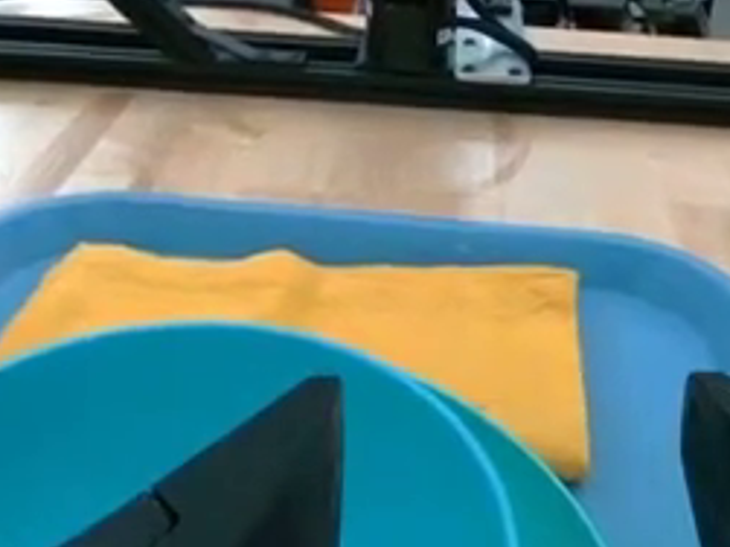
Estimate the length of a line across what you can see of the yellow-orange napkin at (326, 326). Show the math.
Physical span ~ 22.7 cm
Opposite edges: (52, 271), (579, 377)
Span in pixels = sqrt((579 - 52)**2 + (377 - 271)**2) = 538 px
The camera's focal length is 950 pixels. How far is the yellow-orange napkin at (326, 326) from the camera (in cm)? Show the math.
Depth = focal length * physical span / span in pixels = 950 * 22.7 / 538 = 40.1 cm
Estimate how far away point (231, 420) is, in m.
0.26
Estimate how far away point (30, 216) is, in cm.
42.9
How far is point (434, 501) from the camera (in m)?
0.23
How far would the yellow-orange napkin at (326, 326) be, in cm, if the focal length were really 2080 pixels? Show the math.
Depth = focal length * physical span / span in pixels = 2080 * 22.7 / 538 = 87.8 cm
